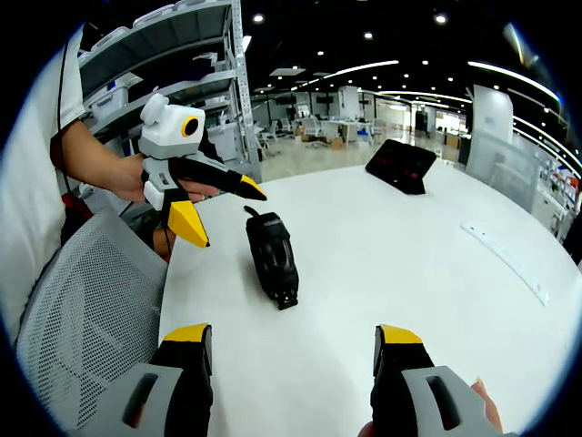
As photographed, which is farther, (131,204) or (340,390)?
(131,204)

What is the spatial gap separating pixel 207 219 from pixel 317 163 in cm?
280.0

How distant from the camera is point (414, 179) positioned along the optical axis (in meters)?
0.415

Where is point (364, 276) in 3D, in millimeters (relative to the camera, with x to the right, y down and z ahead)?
(94, 61, 240)

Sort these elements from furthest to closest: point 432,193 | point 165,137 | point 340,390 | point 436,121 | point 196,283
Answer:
1. point 436,121
2. point 432,193
3. point 196,283
4. point 165,137
5. point 340,390

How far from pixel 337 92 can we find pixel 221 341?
6426 millimetres

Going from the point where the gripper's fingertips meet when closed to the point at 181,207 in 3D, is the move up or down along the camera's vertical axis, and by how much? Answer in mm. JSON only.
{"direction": "up", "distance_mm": 81}

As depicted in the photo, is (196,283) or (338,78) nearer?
(196,283)

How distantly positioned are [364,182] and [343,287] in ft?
1.186

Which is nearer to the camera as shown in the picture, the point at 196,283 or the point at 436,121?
the point at 196,283

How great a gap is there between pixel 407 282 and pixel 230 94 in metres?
1.500

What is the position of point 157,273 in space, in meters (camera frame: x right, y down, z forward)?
(-0.245, 0.077, 0.278)

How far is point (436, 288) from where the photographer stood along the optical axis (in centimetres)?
20.0

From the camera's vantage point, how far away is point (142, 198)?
0.201 meters

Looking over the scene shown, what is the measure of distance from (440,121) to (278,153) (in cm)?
492.5

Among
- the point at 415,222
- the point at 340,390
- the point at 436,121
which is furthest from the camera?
the point at 436,121

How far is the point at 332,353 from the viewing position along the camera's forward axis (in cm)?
16.2

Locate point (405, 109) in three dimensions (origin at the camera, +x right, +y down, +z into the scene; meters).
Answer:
(3.426, -3.722, 4.333)

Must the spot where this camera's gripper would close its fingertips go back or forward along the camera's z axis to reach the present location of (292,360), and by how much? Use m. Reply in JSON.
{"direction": "forward", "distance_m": 0.034}

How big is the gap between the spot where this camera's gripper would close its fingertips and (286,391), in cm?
8.8

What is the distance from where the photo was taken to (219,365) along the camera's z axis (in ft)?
0.506

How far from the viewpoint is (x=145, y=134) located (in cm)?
14.5

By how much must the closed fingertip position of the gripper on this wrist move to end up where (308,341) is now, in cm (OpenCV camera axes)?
(1.1, 5.4, 5.1)

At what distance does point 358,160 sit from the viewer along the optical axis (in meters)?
2.974

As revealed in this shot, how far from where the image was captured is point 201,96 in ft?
3.122

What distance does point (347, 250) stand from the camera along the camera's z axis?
0.284 metres
